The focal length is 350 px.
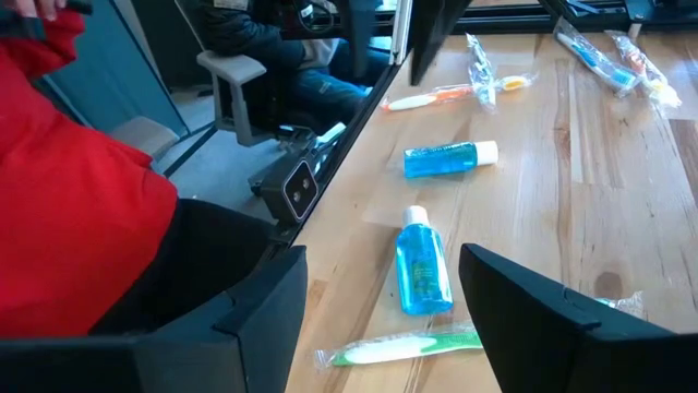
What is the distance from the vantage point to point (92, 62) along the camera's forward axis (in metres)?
1.601

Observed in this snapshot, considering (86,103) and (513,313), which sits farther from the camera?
(86,103)

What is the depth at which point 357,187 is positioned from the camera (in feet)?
1.190

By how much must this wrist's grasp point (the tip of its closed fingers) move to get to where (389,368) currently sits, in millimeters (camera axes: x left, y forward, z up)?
(-12, 123, -95)

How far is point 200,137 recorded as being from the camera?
2.107 m

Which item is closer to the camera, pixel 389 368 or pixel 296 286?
pixel 296 286

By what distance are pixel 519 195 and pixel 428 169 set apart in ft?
0.284

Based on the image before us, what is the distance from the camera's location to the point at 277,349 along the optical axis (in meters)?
0.077

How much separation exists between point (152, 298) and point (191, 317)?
0.636m

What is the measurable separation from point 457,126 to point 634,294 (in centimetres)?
23.6

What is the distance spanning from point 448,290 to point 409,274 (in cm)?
3.0

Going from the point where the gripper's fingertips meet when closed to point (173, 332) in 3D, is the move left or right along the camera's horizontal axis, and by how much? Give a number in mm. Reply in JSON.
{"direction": "left", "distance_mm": 40}

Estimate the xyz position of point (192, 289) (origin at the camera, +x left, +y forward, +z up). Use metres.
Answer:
(0.280, 0.601, -0.161)

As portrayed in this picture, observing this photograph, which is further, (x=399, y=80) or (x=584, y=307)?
(x=399, y=80)

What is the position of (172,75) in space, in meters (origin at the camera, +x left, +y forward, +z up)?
(1.338, 2.559, 0.874)

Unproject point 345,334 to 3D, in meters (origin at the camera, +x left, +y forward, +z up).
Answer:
(0.008, 0.254, -0.100)

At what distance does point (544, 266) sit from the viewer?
26.6cm

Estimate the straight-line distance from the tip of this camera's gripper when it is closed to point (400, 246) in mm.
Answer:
176

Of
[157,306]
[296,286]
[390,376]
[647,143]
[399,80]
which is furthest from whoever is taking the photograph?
[157,306]

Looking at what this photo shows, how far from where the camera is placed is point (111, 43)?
167.7cm

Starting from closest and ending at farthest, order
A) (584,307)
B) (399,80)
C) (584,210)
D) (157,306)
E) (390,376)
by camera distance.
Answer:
(584,307) < (390,376) < (584,210) < (399,80) < (157,306)

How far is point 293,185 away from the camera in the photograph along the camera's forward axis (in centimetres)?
31.4

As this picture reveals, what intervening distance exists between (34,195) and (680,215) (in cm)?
66.9

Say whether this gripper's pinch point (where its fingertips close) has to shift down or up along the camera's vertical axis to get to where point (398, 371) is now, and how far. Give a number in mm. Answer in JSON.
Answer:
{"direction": "down", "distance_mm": 96}

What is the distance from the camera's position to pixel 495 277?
84 mm

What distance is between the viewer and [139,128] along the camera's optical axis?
2.506 feet

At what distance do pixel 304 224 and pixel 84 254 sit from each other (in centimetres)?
35.4
